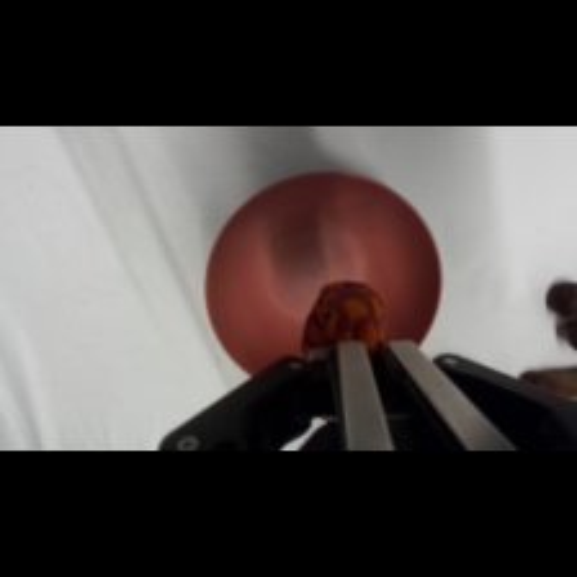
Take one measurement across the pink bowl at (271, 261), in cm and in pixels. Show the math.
True size ≈ 16.6 cm
Edge pixels: (207, 287), (435, 244)
Size in pixels = √((435 - 207)² + (287 - 244)²) = 232 px
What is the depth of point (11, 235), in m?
0.27
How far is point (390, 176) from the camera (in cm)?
26.1
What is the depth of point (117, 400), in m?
0.33
